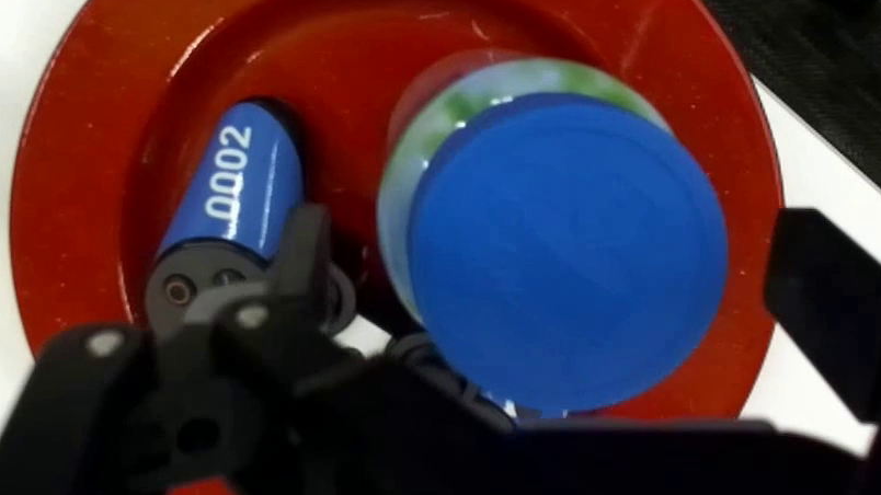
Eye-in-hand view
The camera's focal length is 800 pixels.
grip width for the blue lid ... 58 mm
